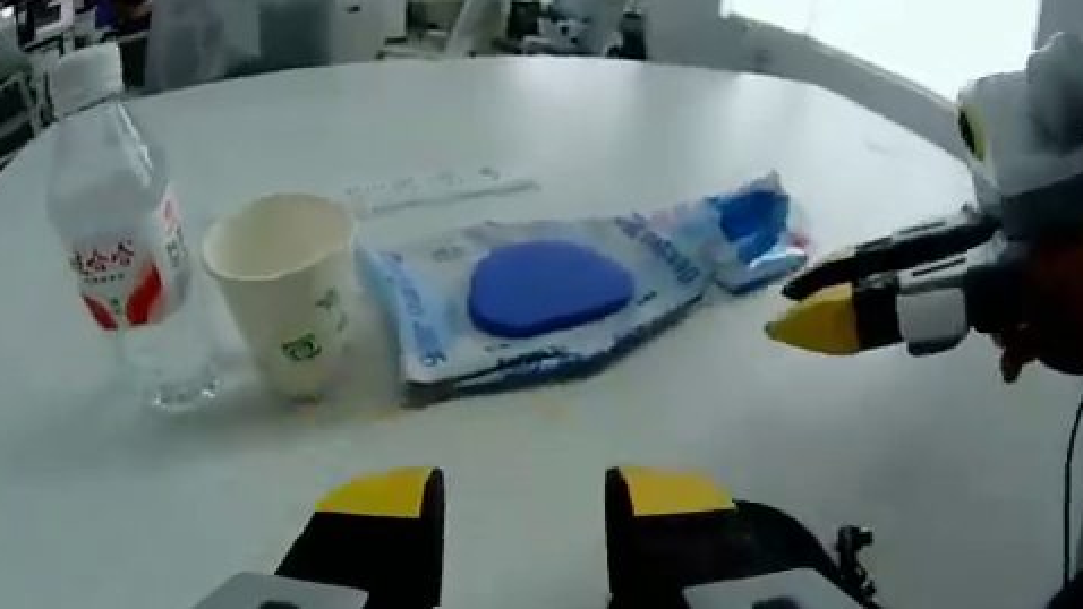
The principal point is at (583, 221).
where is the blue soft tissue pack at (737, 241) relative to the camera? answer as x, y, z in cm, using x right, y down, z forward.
(13.9, -0.1, 34.1)
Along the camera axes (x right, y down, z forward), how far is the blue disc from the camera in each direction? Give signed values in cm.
(-0.6, 2.5, 27.6)
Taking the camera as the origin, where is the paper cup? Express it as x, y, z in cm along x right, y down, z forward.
(-13.4, 0.7, 21.2)
